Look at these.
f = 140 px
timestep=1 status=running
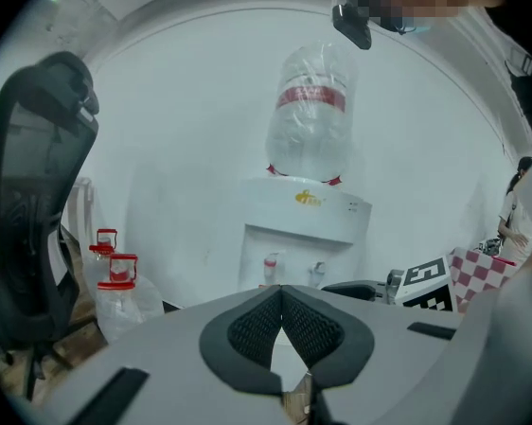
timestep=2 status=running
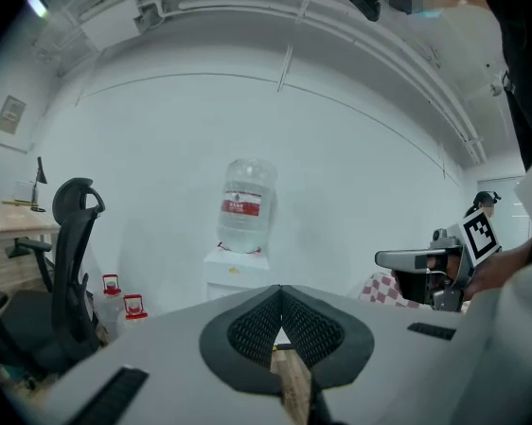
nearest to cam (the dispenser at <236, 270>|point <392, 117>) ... dispenser at <236, 270>
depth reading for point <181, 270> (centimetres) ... 82.2
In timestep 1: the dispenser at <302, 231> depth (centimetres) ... 27.5
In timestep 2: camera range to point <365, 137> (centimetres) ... 98.1
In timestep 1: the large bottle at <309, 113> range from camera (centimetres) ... 29.8
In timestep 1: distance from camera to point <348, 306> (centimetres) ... 6.8
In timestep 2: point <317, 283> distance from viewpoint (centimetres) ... 91.4
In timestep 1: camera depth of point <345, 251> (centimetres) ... 28.3
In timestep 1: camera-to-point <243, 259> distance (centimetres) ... 31.0
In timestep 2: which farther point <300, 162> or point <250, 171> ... point <300, 162>
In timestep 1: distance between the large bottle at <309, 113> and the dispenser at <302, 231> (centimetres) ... 28.0
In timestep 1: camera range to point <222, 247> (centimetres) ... 60.7
